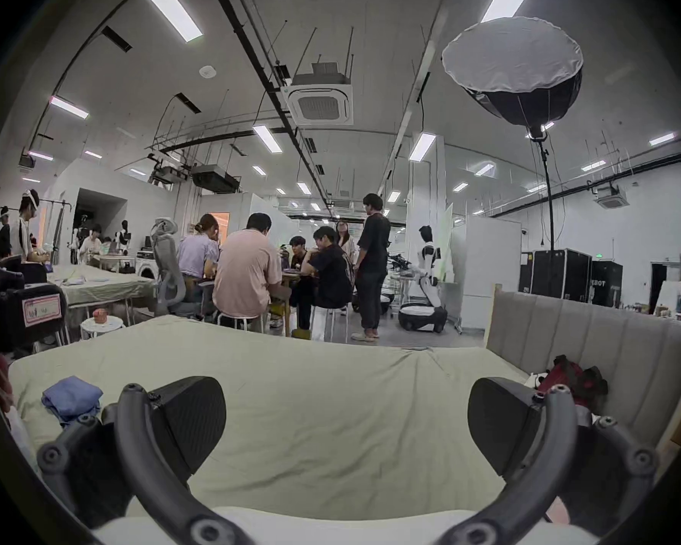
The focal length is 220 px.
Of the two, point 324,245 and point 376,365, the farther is point 324,245.
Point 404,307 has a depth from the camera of 10.1 feet.
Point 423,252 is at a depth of 9.7 feet.
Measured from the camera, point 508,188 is 18.8 feet away.
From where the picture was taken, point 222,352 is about 2.6 feet away.
